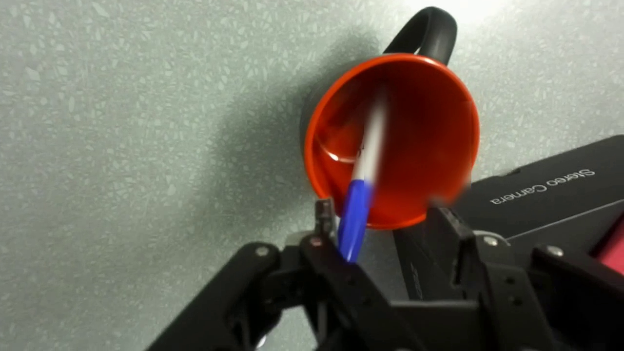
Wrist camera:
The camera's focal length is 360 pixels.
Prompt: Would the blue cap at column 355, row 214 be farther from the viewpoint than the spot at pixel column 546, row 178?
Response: no

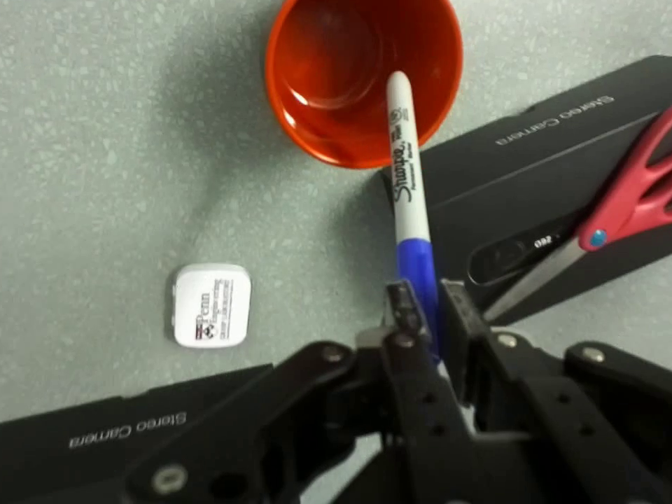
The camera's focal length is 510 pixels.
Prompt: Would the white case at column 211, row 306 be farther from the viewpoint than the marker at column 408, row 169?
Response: yes

